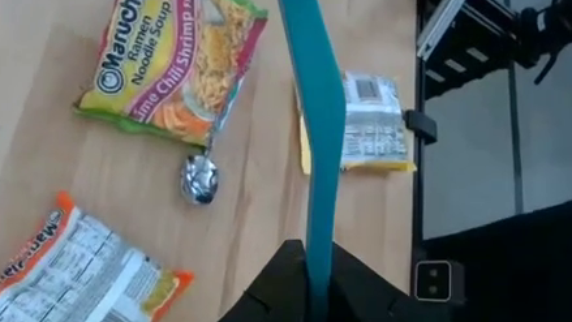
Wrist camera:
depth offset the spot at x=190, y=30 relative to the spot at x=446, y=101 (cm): -179.7
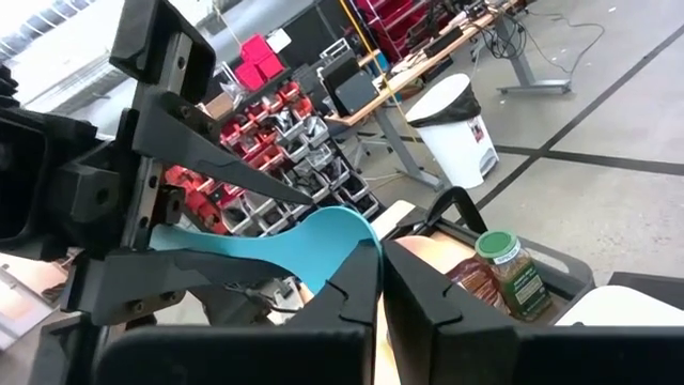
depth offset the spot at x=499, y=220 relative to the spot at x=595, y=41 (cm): -86.0
